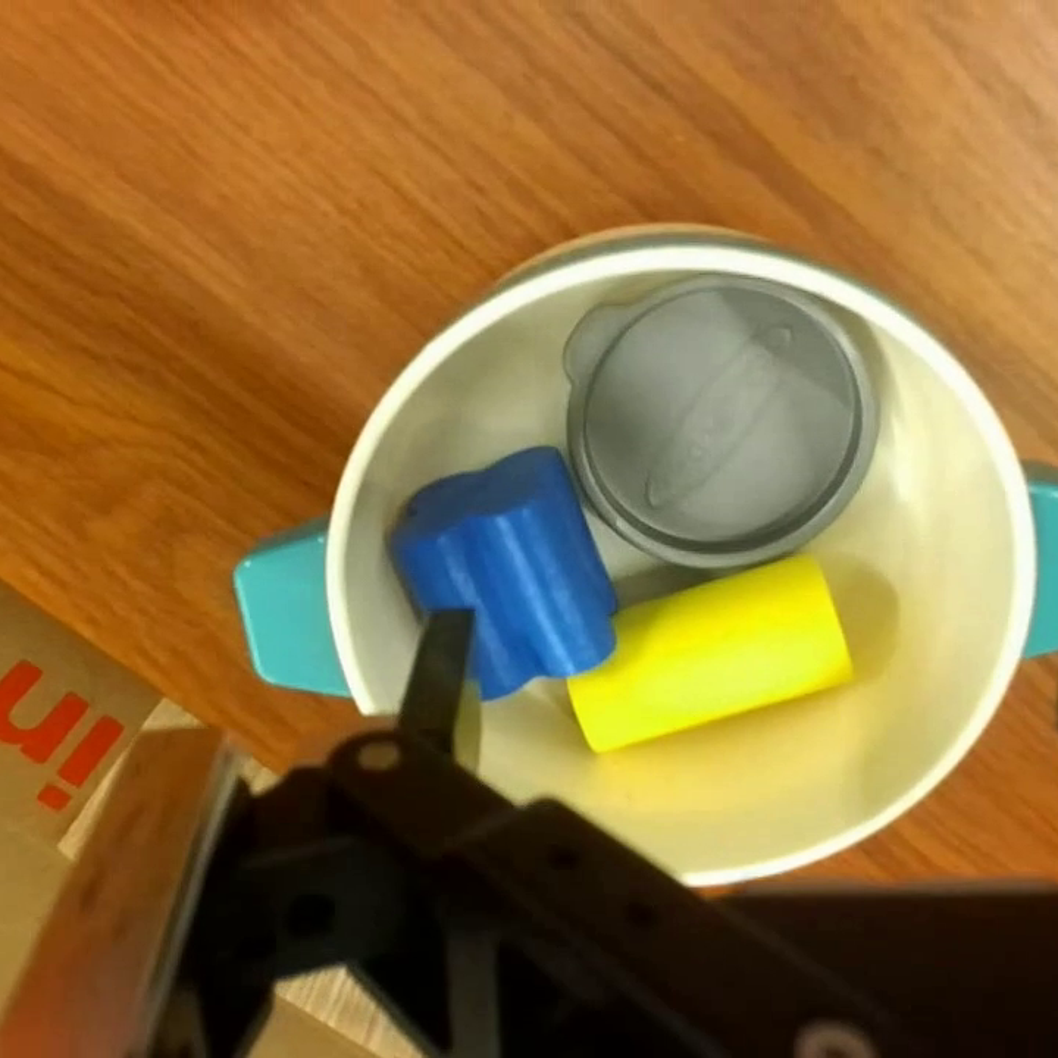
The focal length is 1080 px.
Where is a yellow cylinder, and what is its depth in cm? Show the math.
Pixel: (729, 648)
Edges: (570, 697), (835, 614)
Size in the image = √((835 − 570)² + (697 − 614)²) = 278 px
Actual size ≈ 6.0 cm
Distance = focal length × actual size / size in the image = 1080 × 6.0 / 278 = 23.3 cm
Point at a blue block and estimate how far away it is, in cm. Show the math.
Pixel: (494, 548)
Edges: (465, 473), (542, 676)
Size in the image = √((542 − 465)² + (676 − 473)²) = 217 px
Actual size ≈ 4.6 cm
Distance = focal length × actual size / size in the image = 1080 × 4.6 / 217 = 22.9 cm
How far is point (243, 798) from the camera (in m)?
0.110
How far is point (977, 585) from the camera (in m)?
0.201
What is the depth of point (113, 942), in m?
0.087
